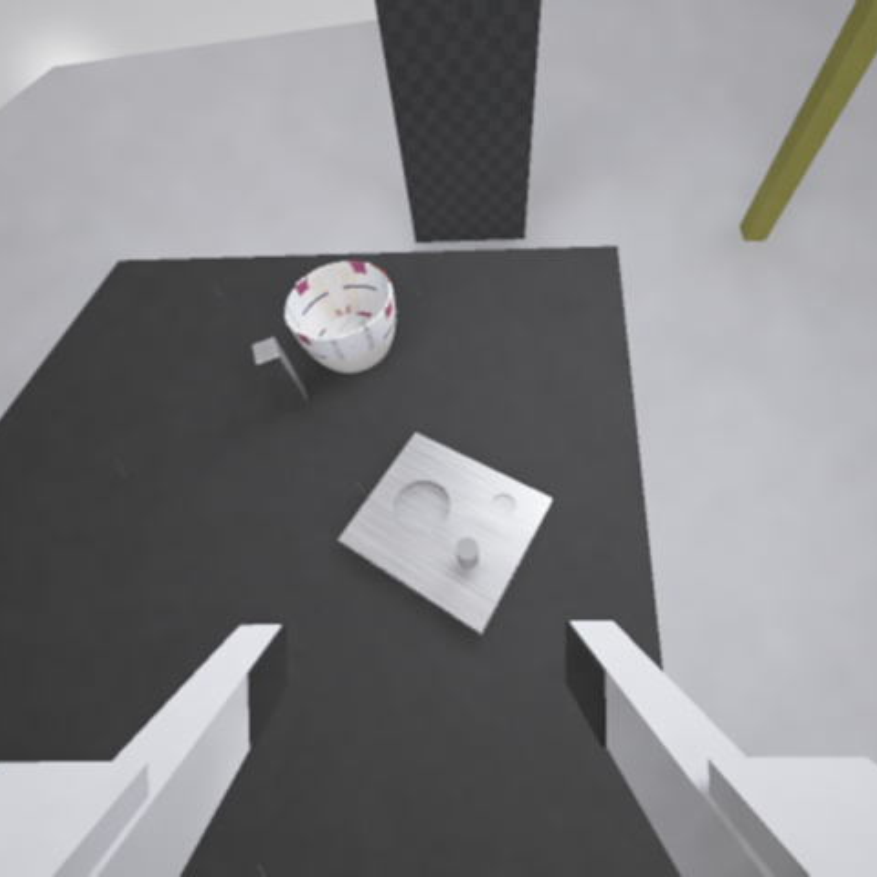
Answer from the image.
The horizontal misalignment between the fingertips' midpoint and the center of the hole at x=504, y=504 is 5 inches.
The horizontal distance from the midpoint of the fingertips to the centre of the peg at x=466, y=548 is 3 inches.
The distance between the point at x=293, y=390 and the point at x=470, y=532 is 8 inches.
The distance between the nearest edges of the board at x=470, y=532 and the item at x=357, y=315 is 4 inches.
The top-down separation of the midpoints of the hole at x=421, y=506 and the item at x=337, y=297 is 8 inches.
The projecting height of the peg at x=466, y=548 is 1 inch.
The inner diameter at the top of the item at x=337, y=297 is 4 inches.
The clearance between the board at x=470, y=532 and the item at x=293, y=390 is 5 inches.
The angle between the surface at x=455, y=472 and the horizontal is 0 degrees.
